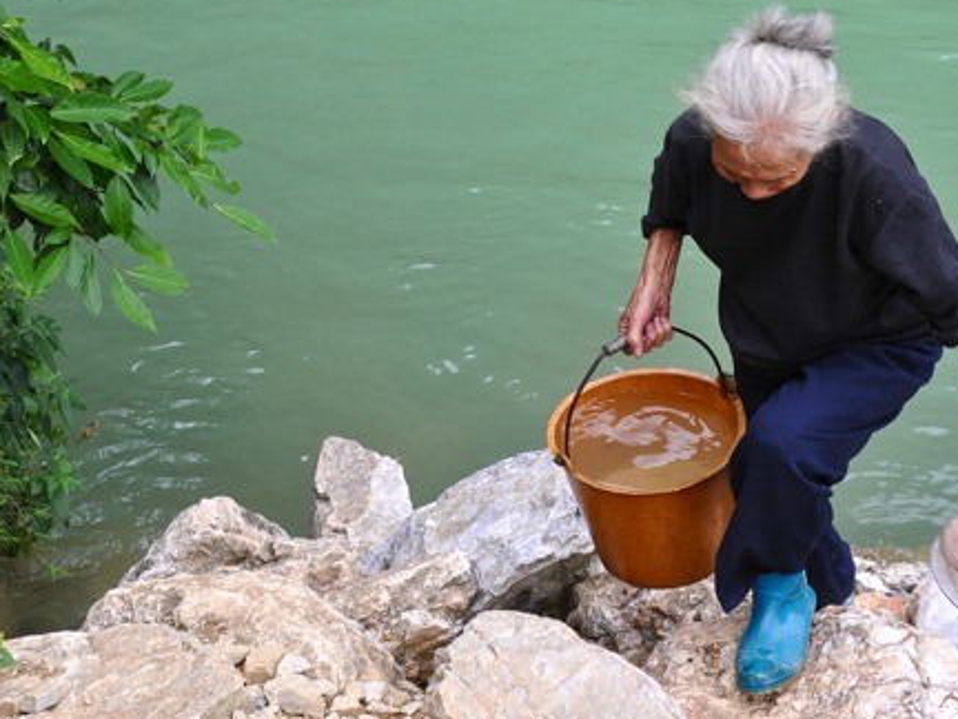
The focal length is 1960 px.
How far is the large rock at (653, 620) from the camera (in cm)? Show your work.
Edges: (573, 589), (721, 617)
Real size ≈ 32.9 cm
Size in pixels = sqrt((721 - 573)^2 + (617 - 589)^2) = 151 px
Distance from the camera = focal length * real size / size in pixels = 1960 * 32.9 / 151 = 427.0 cm
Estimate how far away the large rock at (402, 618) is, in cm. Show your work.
Edges: (329, 587), (425, 680)
Real size ≈ 28.1 cm
Size in pixels = sqrt((425 - 329)^2 + (680 - 587)^2) = 134 px
Distance from the camera = focal length * real size / size in pixels = 1960 * 28.1 / 134 = 411.0 cm
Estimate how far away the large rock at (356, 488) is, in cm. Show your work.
Edges: (357, 442), (357, 555)
Real size ≈ 31.5 cm
Size in pixels = 555 - 442 = 113 px
Distance from the camera = focal length * real size / size in pixels = 1960 * 31.5 / 113 = 546.4 cm
